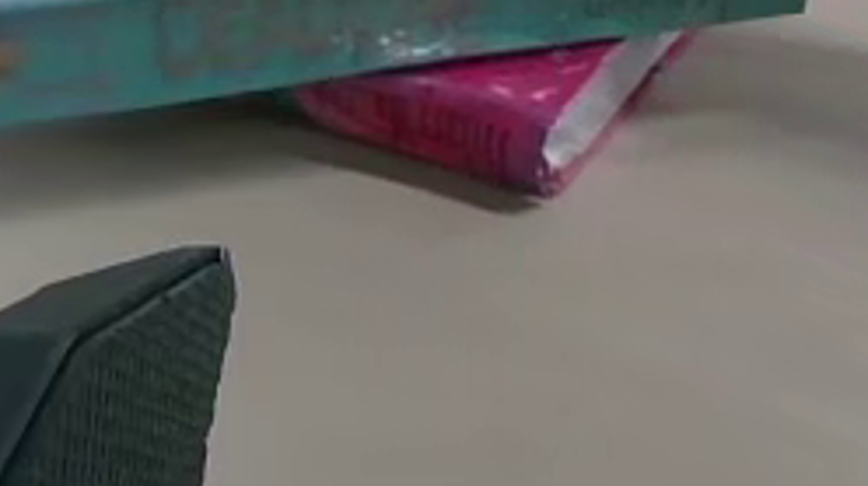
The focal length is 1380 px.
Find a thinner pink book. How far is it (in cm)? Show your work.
Position in the image: (484, 103)
Opposite edges: (492, 58), (508, 190)
Apparent size = sqrt((508 - 492)^2 + (190 - 58)^2) = 133 px
Real size: about 3.5 cm
Distance from the camera = focal length * real size / apparent size = 1380 * 3.5 / 133 = 36.3 cm
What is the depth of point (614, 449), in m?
0.266
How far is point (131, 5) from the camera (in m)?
0.324
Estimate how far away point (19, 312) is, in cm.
8.2
